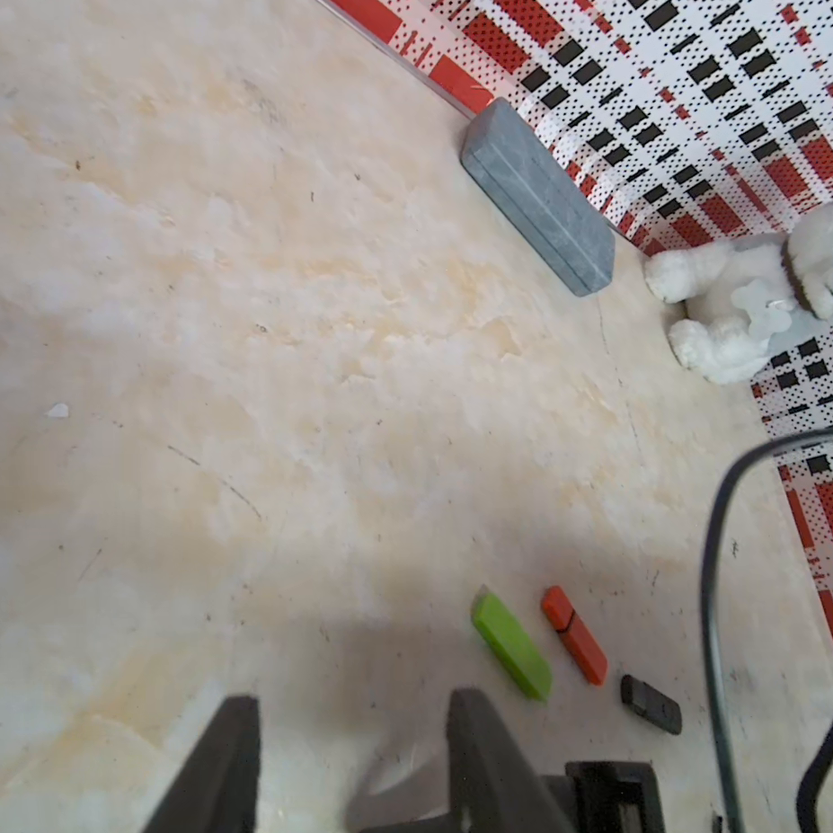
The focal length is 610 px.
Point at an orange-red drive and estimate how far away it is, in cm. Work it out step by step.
Location: (560, 613)
Endpoints: (546, 591), (604, 680)
Size in pixels = √((604 - 546)² + (680 - 591)²) = 106 px
Physical size ≈ 6.1 cm
Depth = focal length · physical size / size in pixels = 610 · 6.1 / 106 = 35.1 cm
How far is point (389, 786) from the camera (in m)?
0.25
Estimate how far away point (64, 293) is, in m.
0.23
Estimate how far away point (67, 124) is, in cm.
26.2
